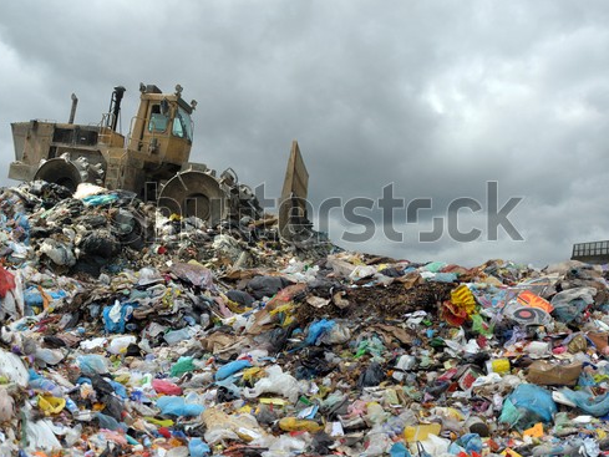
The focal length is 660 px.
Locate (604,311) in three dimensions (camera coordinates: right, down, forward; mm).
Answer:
(3318, 923, 7289)

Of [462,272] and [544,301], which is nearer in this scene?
[544,301]

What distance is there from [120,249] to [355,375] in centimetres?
745

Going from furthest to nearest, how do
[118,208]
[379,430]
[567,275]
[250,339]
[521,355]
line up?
[118,208]
[567,275]
[250,339]
[521,355]
[379,430]

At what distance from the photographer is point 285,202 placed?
13310mm

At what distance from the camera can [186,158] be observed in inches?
578

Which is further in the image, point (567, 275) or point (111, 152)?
point (111, 152)

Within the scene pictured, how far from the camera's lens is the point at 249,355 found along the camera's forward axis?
21.9 ft

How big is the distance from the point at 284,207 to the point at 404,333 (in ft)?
23.6

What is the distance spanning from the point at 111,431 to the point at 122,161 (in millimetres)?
10331

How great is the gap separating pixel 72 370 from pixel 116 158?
946 cm

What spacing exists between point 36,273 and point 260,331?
516cm

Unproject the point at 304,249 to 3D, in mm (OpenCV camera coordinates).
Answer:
(0, 448, 14028)

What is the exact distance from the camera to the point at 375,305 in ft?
23.5

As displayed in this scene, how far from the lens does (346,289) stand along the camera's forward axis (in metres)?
7.60

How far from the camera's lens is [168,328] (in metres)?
8.01

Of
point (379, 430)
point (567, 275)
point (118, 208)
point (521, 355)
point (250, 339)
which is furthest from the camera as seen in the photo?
point (118, 208)

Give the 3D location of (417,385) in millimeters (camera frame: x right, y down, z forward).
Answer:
(976, 1352, 5708)

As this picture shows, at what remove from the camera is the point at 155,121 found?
1441 cm

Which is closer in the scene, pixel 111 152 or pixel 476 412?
pixel 476 412

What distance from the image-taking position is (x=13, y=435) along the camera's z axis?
3787mm

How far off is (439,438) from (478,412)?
68 cm

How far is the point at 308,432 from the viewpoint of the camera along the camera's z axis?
195 inches
